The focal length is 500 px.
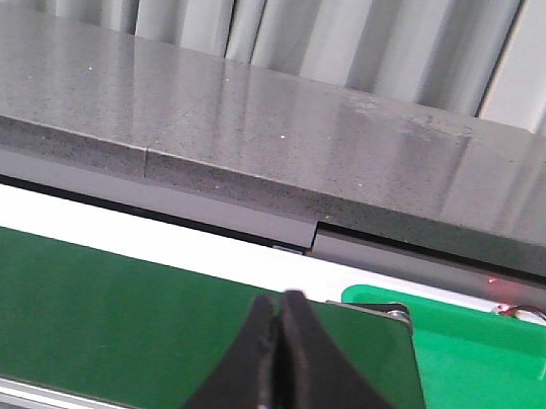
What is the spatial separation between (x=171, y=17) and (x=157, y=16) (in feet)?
0.108

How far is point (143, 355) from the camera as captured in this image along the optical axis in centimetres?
35.1

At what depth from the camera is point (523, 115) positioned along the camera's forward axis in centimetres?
112.7

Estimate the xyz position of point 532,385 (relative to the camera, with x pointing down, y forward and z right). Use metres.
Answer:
(0.184, 0.515, 0.264)

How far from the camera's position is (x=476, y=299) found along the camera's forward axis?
63.6 cm

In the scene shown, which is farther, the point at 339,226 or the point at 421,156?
the point at 421,156

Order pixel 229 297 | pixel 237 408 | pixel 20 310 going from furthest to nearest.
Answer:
1. pixel 229 297
2. pixel 20 310
3. pixel 237 408

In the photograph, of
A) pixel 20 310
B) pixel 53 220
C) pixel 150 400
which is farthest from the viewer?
pixel 53 220

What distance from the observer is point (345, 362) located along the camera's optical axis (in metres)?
0.083

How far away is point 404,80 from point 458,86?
4.84 inches

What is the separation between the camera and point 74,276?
1.337ft

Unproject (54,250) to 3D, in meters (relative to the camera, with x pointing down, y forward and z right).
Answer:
(0.039, 0.432, -0.188)

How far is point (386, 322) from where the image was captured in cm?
43.6

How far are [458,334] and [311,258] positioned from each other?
0.626 ft

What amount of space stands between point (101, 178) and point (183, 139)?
115mm

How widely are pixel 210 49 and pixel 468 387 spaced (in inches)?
35.26

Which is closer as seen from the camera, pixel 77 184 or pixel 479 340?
pixel 479 340

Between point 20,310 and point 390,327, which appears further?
point 390,327

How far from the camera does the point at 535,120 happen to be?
44.16 inches

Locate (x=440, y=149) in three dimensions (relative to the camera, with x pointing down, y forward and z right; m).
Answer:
(-0.095, 0.860, 0.288)

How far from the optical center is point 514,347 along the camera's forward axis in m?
0.545

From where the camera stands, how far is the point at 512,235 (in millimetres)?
599

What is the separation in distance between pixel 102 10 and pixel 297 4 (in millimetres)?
452
